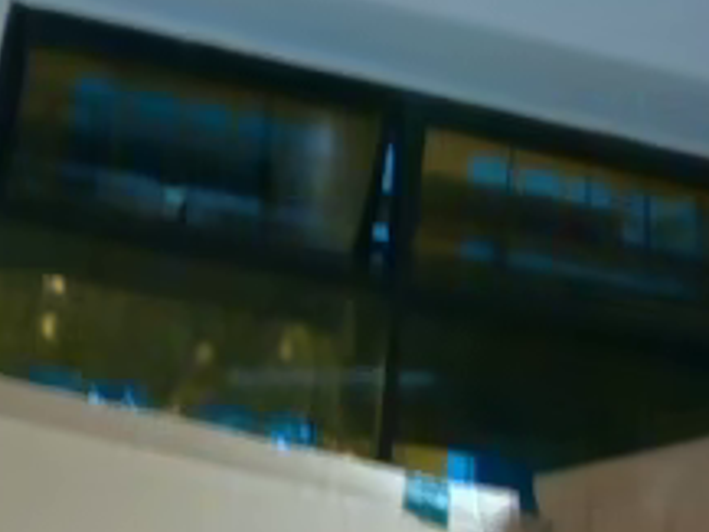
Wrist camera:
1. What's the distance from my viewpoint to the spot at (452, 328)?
313.9 centimetres
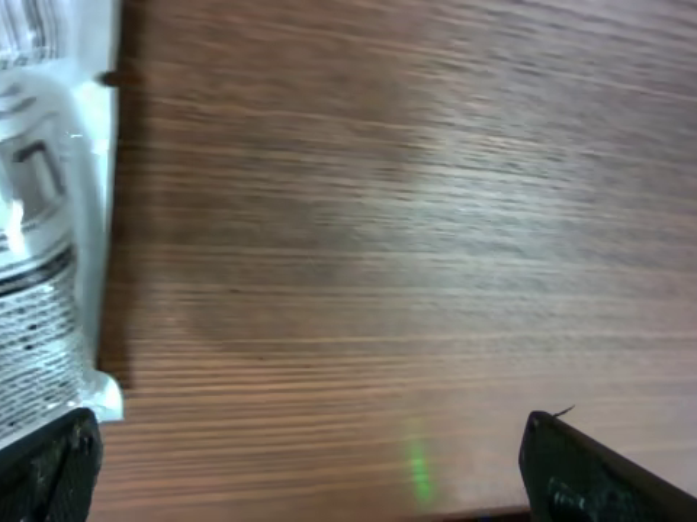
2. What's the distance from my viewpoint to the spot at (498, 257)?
12.4 centimetres
